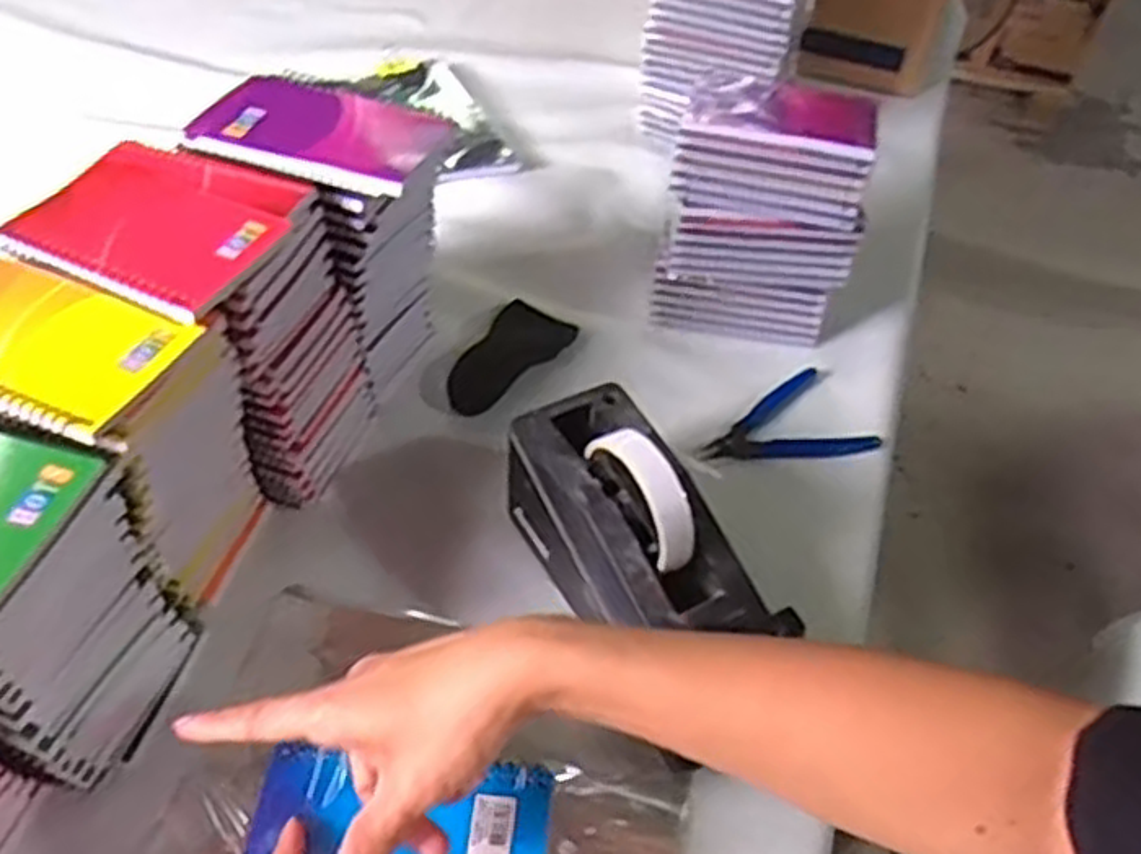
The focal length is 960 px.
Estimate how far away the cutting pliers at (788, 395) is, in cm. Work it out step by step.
Edges: (701, 447), (882, 444)
Real size across the view ≈ 12.9 cm
Size in the image = sqrt((882 - 701)^2 + (447 - 444)^2) = 181 px
Distance = focal length * real size / size in the image = 960 * 12.9 / 181 = 68.4 cm
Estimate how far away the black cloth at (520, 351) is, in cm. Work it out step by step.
Edges: (453, 411), (563, 320)
Real size across the view ≈ 10.7 cm
Size in the image = sqrt((563 - 453)^2 + (411 - 320)^2) = 143 px
Distance = focal length * real size / size in the image = 960 * 10.7 / 143 = 71.8 cm
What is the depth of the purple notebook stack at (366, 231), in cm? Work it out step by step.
Edges: (232, 89), (425, 345)
Real size across the view ≈ 21.0 cm
Size in the image = sqrt((425 - 232)^2 + (345 - 89)^2) = 321 px
Distance = focal length * real size / size in the image = 960 * 21.0 / 321 = 62.8 cm
